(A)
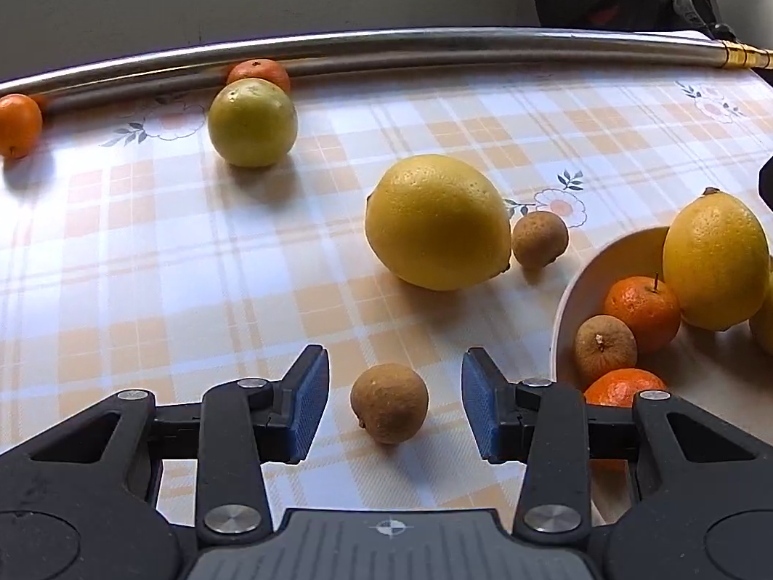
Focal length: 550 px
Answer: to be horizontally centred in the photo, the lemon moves left.
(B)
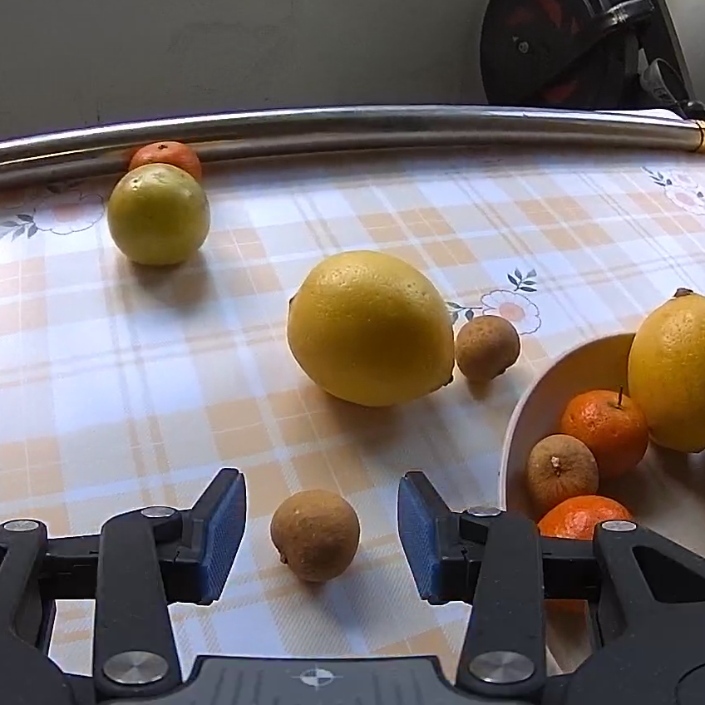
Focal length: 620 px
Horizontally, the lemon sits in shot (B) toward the right.
